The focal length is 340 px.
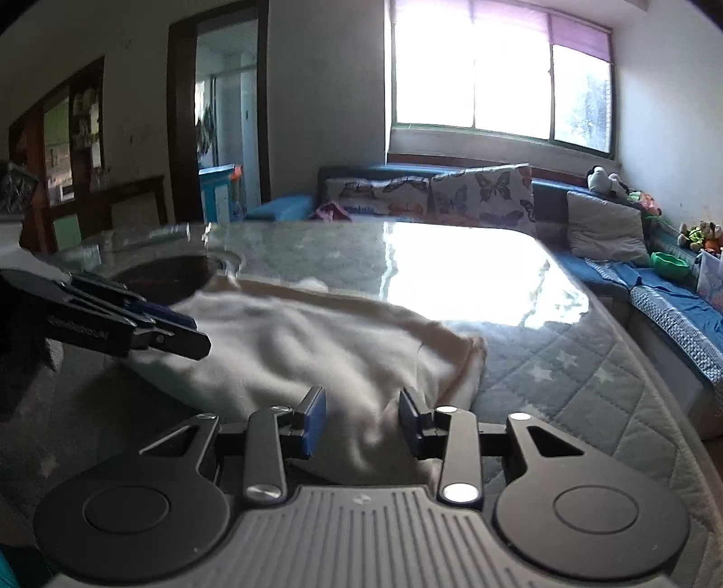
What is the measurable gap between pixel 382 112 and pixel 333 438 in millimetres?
2117

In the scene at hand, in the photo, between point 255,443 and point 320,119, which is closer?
point 255,443

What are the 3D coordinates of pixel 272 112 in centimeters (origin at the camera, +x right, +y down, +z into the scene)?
(-58.7, -131.2, 186.5)

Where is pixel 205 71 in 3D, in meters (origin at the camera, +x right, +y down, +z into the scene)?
(-1.840, -2.852, 2.877)

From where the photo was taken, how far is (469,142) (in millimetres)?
2304

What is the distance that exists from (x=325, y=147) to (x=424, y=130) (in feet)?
2.948

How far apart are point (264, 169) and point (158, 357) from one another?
2160 millimetres

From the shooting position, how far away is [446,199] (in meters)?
1.775

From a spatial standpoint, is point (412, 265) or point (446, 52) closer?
point (412, 265)

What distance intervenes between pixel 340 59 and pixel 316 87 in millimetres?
244

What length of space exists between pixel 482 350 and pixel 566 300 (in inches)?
7.99

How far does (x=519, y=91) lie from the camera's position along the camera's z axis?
2.111m

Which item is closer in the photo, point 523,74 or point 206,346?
point 206,346

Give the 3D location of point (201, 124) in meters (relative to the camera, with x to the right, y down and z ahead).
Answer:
(-1.833, -2.153, 3.079)

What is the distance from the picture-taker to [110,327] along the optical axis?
12.8 centimetres

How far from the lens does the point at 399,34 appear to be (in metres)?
2.050

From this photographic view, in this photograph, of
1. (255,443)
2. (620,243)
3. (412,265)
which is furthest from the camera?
(620,243)

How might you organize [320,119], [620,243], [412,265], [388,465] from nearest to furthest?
[388,465]
[412,265]
[620,243]
[320,119]

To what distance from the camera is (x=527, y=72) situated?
2.001 m

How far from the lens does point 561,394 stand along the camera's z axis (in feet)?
0.695

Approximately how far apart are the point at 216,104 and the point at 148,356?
14.476ft

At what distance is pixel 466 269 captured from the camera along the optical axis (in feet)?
1.417

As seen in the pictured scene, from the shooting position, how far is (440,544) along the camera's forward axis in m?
0.042
